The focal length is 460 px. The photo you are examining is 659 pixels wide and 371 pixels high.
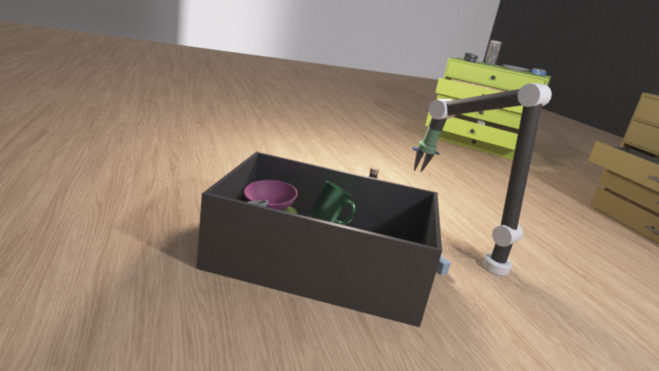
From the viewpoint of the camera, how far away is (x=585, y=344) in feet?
3.93

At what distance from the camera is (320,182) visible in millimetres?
1493

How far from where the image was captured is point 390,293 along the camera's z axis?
113.4 centimetres

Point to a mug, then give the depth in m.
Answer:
(331,204), 1.277 m

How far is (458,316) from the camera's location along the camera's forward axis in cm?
122.3

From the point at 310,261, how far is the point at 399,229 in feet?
1.46

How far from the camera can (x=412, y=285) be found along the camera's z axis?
1.11m

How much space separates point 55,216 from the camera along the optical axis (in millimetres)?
1351

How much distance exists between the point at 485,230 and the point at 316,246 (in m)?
0.91

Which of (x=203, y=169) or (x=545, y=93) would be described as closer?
(x=545, y=93)

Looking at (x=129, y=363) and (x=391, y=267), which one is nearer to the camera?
(x=129, y=363)

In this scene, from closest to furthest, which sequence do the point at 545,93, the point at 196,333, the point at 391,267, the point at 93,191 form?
the point at 196,333
the point at 391,267
the point at 545,93
the point at 93,191

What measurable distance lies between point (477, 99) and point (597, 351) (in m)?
0.78

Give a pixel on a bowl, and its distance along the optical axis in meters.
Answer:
(271, 193), 1.459 meters

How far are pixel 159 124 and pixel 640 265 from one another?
2213 mm

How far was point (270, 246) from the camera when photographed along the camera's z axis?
1.16 meters

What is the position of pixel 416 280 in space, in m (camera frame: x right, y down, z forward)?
(0.210, 0.228, 1.108)

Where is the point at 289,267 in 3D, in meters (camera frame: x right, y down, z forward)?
(-0.102, 0.208, 1.165)

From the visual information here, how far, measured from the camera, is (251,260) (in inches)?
46.45
